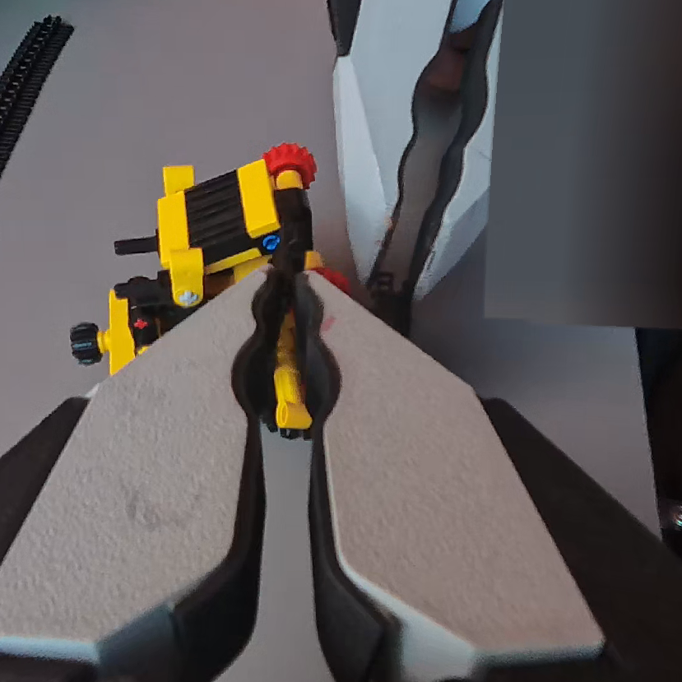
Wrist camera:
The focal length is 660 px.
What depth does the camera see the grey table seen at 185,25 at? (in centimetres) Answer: approximately 34.8cm
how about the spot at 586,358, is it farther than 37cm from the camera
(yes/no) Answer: no
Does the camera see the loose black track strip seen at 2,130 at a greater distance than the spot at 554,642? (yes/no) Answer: yes
